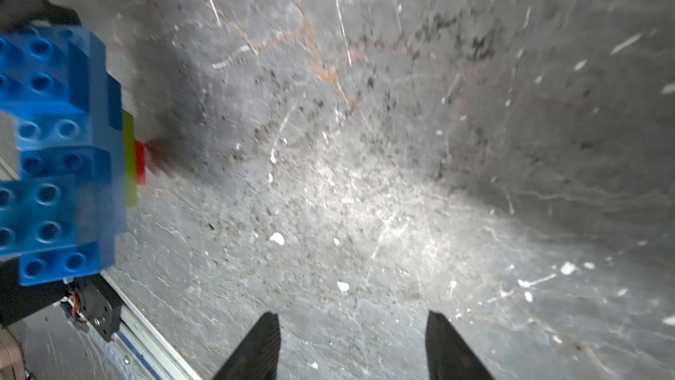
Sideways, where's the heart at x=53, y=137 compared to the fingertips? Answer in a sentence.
The side-to-side move that centers the gripper on the heart at x=53, y=137 is 14.7 centimeters to the left.

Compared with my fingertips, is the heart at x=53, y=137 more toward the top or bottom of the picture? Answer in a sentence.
The heart at x=53, y=137 is nearer the top of the picture than the fingertips.

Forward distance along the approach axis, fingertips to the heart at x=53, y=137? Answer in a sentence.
The heart at x=53, y=137 lies ahead of the gripper tips, along the gripper axis, by 6.3 centimeters.

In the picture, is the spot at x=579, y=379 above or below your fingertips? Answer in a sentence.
In the picture, the spot at x=579, y=379 is below the fingertips.

